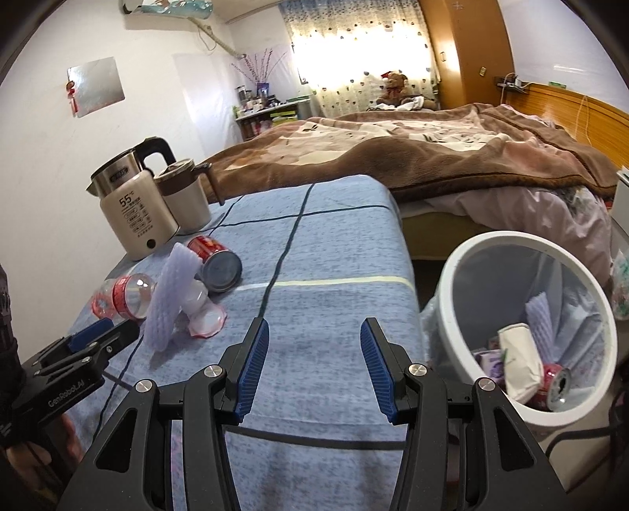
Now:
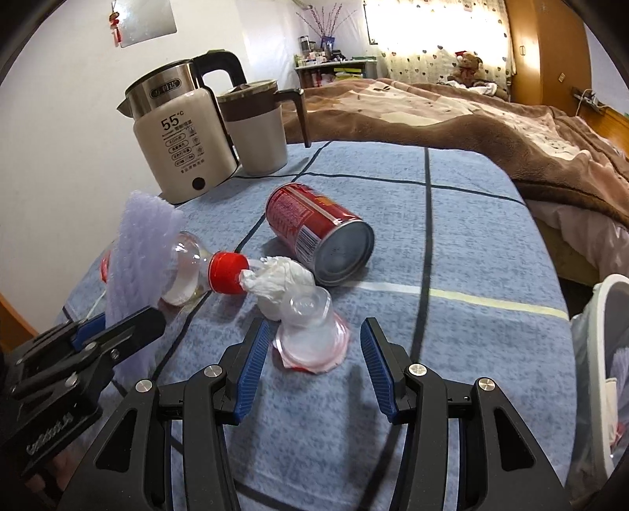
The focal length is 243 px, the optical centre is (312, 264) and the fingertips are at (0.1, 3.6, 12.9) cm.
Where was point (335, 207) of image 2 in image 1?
[216, 246]
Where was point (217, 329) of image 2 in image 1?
[163, 326]
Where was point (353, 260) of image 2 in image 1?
[232, 275]
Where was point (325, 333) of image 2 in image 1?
[213, 317]
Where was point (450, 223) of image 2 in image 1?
[306, 238]
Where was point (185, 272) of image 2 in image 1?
[146, 299]
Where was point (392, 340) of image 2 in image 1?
[248, 314]
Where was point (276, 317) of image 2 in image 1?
[190, 313]
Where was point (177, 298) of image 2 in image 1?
[143, 314]
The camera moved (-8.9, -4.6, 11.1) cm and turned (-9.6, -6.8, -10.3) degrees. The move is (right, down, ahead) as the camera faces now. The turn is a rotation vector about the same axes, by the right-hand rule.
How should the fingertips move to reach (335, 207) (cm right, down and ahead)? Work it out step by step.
Same point in image 1: (216, 246)
Lens distortion: too large to triangulate
Estimated depth ≈ 15.8 cm
Right of the camera = (x - centre x) * depth / focal length = (335 - 312) * 15.8 / 243 = 1.5 cm
Down from the camera = (y - centre y) * depth / focal length = (207 - 264) * 15.8 / 243 = -3.7 cm
From the fingertips = (right, down, depth) - fingertips = (1.5, -3.7, 15.8) - (0.1, 3.6, 12.9) = (1.4, -7.3, 2.9) cm
If I closed now, would that point be between the fingertips? no
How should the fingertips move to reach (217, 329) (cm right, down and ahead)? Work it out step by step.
Same point in image 1: (163, 326)
Lens distortion: noticeable, but triangulation still works here
Without the rotation = (163, 326) rotated by (9.6, 6.8, 10.3) degrees = (198, 259)
Disparity in y = 259 - 329 = -70 px
Pixels from centre = 259 - 264 = -5 px
Depth = (focal length * move down - pixels from centre * move ahead) / disparity = (243 * (-4.6) - (-5) * 11.1) / (-70) = (-1117.8 - (-55.5)) / (-70) = -1062.3 / (-70) = 15.2 cm
Right of the camera ≈ -6.4 cm
Down from the camera ≈ 4.4 cm
From the fingertips = (right, down, depth) - fingertips = (-6.4, 4.4, 15.2) - (0.1, 3.6, 12.9) = (-6.5, 0.8, 2.3) cm
If I closed now, would that point be between the fingertips? no
